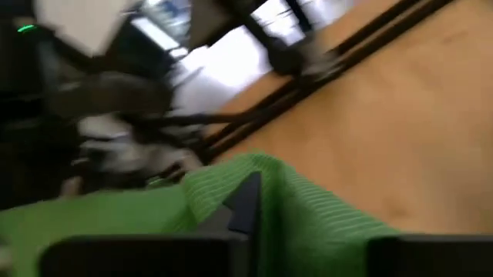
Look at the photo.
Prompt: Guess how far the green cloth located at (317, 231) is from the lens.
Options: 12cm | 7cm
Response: 7cm

